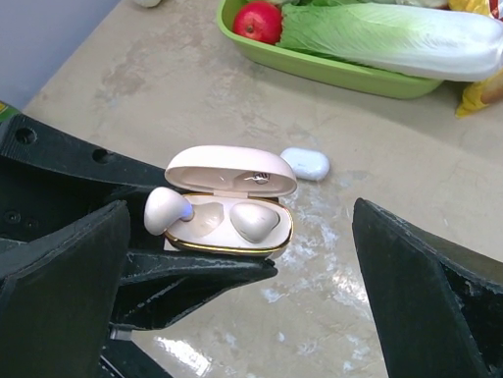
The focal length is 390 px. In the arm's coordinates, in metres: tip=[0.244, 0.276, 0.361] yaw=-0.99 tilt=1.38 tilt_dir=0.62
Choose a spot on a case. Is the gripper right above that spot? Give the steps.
Case: at (216, 247)
Spot straight below the gripper: (241, 211)
Error right in the image ≈ -0.012 m
Error up in the image ≈ -0.013 m
Image right, in the arm's axes = (cos(yaw), sin(yaw)) = (cos(-0.99), sin(-0.99)) = (0.549, -0.836)
Image up, in the arm's axes = (-sin(yaw), cos(yaw)) = (0.836, 0.549)
Move = error right × image right + error up × image up = -0.012 × (0.549, -0.836) + (-0.013) × (0.836, 0.549) = (-0.017, 0.003) m
New position = tip + move = (0.244, 0.276) + (-0.017, 0.003) = (0.227, 0.279) m
Distance to move = √((-0.017)² + 0.003²) = 0.017 m
Lined up (within 0.02 m)? 0.017 < 0.02, so yes
